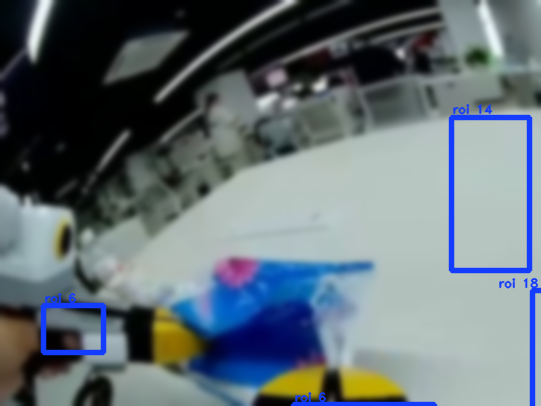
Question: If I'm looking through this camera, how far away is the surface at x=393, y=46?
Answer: 467.2 cm.

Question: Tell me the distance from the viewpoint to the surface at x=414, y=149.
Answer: 55.0 cm.

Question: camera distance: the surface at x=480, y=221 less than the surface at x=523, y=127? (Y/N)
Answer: Y.

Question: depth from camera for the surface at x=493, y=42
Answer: 338.7 cm.

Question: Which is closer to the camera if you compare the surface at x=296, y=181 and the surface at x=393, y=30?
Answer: The surface at x=296, y=181.

